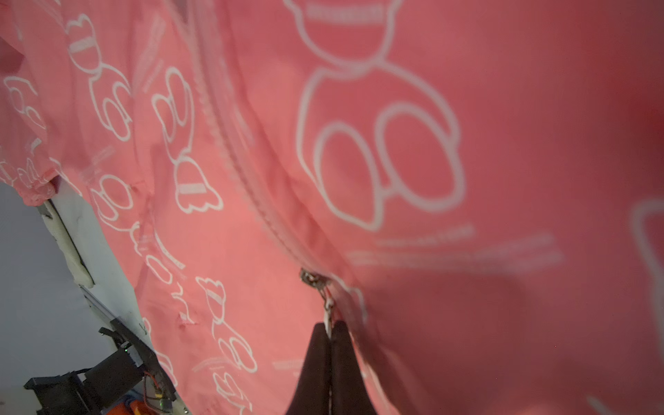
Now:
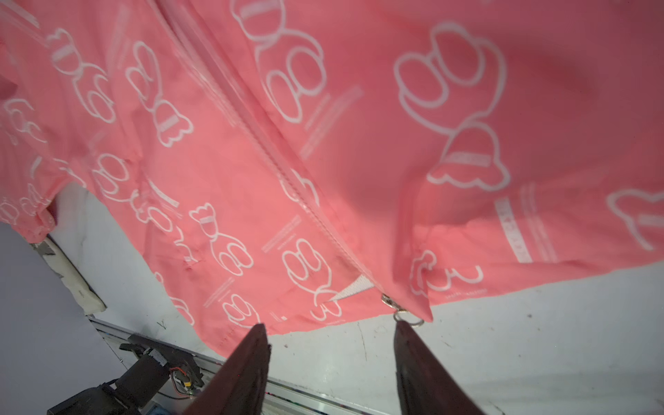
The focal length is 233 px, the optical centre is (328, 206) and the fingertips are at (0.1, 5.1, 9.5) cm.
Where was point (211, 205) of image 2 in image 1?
[223, 287]
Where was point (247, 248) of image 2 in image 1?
[253, 353]
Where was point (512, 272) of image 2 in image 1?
out of view
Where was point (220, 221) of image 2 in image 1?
[228, 310]
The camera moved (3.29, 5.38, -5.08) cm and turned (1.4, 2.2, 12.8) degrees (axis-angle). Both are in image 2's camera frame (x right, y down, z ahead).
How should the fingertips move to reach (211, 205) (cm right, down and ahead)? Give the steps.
Match in image 1: (223, 287)
Lens distortion: small
Without the rotation = (223, 287) rotated by (-1.4, -2.2, -12.8) degrees = (233, 318)
Shift in y = 318 − 205 = 113 px
Pixels from centre = 318 − 206 = 112 px
Depth = (focal length × move down − pixels from centre × move ahead) / shift = (233 × 5.38 − 112 × (-5.08)) / 113 = (1253.54 − (-568.96)) / 113 = 1822.5 / 113 = 16.1 cm
Right of the camera = (x − centre x) × depth / focal length = (211 − 328) × 16.1 / 233 = -8.1 cm
Down from the camera = (y − centre y) × depth / focal length = (205 − 206) × 16.1 / 233 = -0.1 cm
From the fingertips = (right, down, depth) − fingertips = (-8.1, -0.1, 16.1) − (0.1, 5.1, 9.5) = (-8.2, -5.2, 6.6) cm
Would closing now pinch that exact spot? no
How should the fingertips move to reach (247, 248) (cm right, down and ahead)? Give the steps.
Match in image 1: (253, 353)
Lens distortion: small
Without the rotation = (253, 353) rotated by (-1.4, -2.2, -12.8) degrees = (278, 377)
Shift in y = 377 − 248 = 129 px
Pixels from centre = 377 − 206 = 171 px
Depth = (focal length × move down − pixels from centre × move ahead) / shift = (233 × 5.38 − 171 × (-5.08)) / 129 = (1253.54 − (-868.68)) / 129 = 2122.22 / 129 = 16.5 cm
Right of the camera ≈ -5.7 cm
Down from the camera ≈ 2.8 cm
From the fingertips = (right, down, depth) − fingertips = (-5.7, 2.8, 16.5) − (0.1, 5.1, 9.5) = (-5.8, -2.3, 7.0) cm
Would closing now pinch that exact spot? no
